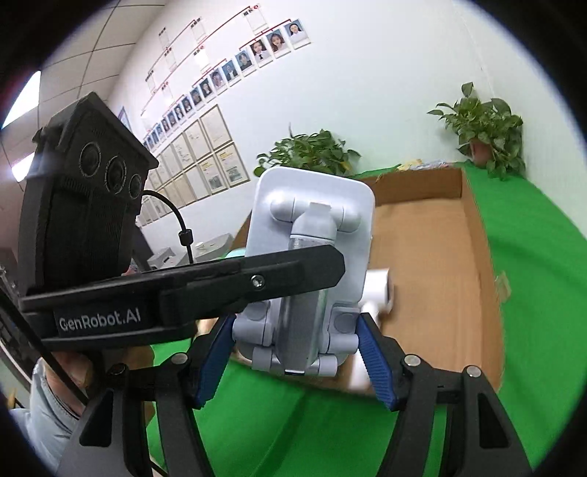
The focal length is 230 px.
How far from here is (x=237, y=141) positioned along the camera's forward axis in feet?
4.85

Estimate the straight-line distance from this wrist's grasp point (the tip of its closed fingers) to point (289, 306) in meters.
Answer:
0.03

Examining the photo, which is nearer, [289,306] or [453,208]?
[289,306]

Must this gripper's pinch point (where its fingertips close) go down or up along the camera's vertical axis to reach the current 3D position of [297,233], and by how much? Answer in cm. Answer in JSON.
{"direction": "up", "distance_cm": 4.5}

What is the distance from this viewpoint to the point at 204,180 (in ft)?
6.10

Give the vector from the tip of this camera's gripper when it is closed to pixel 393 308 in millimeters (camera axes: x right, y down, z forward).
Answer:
(141, 41, 167)

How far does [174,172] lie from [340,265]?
2409 millimetres

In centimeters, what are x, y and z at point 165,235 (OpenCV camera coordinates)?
(-178.1, -25.4, 275.3)

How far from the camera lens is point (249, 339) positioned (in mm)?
107

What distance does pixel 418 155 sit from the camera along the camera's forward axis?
1010 mm

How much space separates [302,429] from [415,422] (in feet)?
0.83

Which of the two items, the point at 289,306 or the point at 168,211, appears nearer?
the point at 289,306

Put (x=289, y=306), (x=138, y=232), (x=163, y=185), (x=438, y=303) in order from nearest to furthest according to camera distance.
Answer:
(x=289, y=306), (x=438, y=303), (x=163, y=185), (x=138, y=232)

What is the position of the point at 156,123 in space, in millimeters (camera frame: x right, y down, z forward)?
(-1381, -1310, 1678)

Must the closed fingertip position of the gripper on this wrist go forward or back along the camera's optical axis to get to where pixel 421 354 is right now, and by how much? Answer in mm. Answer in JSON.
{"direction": "forward", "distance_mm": 106}

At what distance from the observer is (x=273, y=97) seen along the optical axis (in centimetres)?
116.8

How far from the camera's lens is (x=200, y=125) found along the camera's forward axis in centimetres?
151.7

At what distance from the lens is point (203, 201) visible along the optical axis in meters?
2.02

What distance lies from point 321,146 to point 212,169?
3.549 ft

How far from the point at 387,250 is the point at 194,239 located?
2.48 m

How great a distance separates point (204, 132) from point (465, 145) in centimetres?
180.8

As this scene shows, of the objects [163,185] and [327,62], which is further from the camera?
[163,185]

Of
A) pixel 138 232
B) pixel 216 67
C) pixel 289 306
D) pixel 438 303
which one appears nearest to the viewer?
pixel 289 306

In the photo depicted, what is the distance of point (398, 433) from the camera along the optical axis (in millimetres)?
43

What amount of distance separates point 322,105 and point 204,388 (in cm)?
136.9

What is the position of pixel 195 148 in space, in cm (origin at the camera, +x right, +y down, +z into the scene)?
(-86.5, -92.1, 168.4)

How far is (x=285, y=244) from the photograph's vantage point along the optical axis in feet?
0.36
